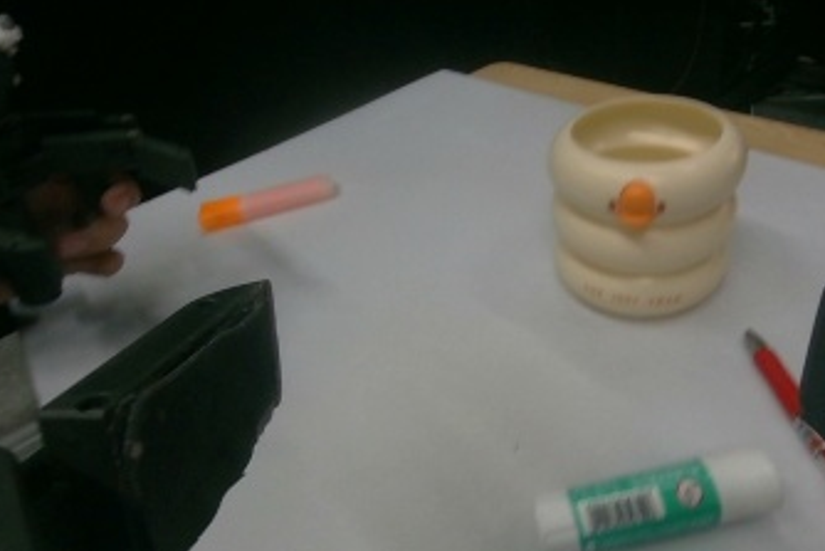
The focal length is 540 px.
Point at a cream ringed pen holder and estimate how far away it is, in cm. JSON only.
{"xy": [645, 132], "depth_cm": 32.2}
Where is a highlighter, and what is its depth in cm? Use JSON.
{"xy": [230, 211], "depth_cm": 45.4}
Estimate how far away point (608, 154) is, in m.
0.323
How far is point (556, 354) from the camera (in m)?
0.301
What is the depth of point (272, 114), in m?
0.973
